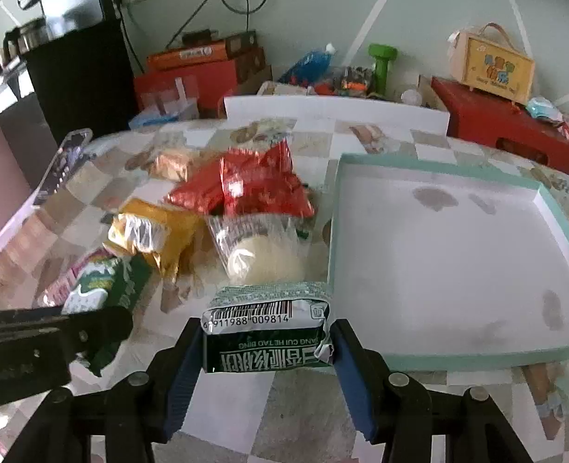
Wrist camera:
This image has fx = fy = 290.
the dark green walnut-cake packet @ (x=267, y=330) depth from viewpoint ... 0.103 m.
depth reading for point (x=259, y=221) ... 0.211 m.
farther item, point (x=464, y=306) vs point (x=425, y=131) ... Point (x=425, y=131).
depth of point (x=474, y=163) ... 0.343 m.
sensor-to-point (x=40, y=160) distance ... 0.573 m.
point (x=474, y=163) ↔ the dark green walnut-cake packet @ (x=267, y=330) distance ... 0.397 m.
